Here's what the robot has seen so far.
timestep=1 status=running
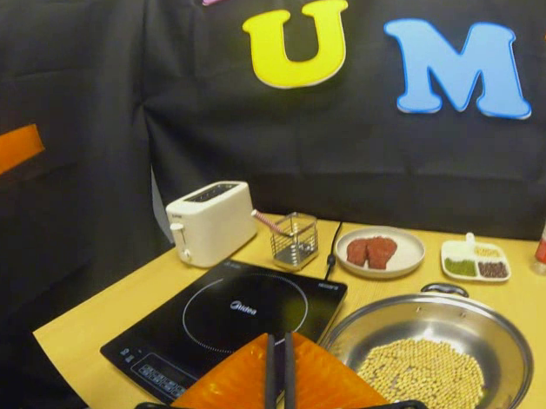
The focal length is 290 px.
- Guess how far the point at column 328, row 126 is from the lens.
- 74.9 cm
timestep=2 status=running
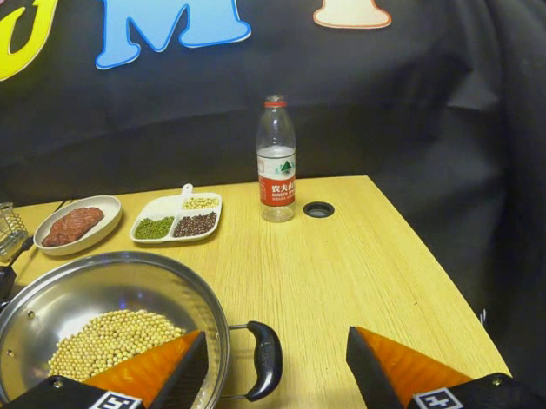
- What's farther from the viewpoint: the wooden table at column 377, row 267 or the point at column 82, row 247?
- The point at column 82, row 247
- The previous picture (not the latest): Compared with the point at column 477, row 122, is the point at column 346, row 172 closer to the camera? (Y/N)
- N
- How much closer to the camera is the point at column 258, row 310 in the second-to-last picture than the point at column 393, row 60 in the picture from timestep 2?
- 7.0 cm
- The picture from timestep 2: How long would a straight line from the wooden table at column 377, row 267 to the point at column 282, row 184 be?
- 20.2 cm
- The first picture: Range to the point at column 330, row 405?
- 6.8 cm
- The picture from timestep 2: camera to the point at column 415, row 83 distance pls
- 49.4 cm
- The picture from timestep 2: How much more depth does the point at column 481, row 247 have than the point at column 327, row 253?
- 17.1 cm
